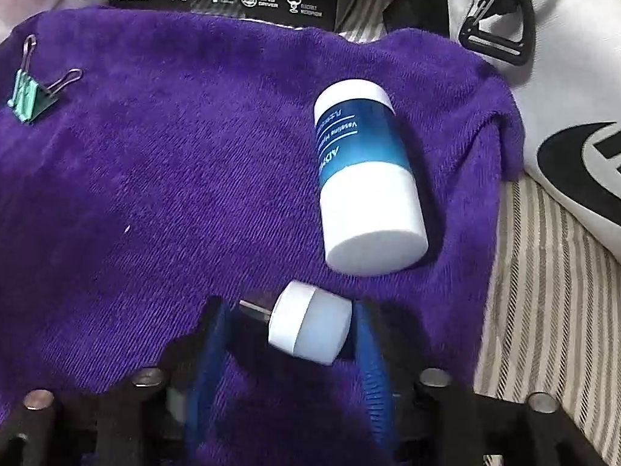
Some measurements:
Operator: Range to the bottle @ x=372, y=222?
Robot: 11 cm.
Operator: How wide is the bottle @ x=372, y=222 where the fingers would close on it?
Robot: 3 cm.
